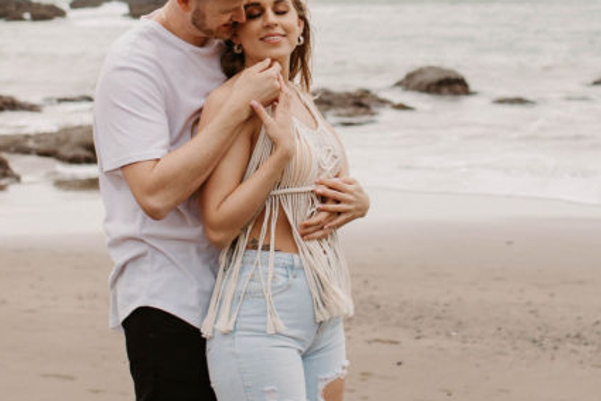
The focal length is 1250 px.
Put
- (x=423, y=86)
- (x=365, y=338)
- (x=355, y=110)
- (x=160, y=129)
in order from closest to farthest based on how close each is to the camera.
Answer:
(x=160, y=129)
(x=365, y=338)
(x=355, y=110)
(x=423, y=86)

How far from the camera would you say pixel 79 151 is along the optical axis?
14.6 metres

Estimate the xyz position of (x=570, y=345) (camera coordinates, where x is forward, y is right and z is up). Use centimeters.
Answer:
(687, 148, -79)

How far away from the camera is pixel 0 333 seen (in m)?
6.86

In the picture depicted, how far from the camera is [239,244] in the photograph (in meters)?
2.76

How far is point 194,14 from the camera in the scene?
2677 mm

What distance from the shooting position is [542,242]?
984 centimetres

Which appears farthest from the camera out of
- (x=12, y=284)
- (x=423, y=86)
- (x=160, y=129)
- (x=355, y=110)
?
(x=423, y=86)

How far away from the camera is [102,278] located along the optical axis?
27.6 feet

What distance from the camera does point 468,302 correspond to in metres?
7.83

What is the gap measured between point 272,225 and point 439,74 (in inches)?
844

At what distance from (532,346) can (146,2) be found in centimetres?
6125

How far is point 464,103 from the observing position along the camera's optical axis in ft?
73.1

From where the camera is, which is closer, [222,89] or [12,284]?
[222,89]

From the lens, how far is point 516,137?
17.5 meters

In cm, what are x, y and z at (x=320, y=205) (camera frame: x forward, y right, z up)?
(280, 4, -1)

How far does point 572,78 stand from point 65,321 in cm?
2234

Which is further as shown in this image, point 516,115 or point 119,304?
point 516,115

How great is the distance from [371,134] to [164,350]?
49.7 feet

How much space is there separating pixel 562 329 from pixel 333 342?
15.1 feet

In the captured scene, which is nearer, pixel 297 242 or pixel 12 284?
pixel 297 242

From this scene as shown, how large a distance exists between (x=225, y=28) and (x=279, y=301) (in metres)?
0.61

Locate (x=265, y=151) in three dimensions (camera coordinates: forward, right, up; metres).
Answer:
(2.71, -0.08, 0.11)
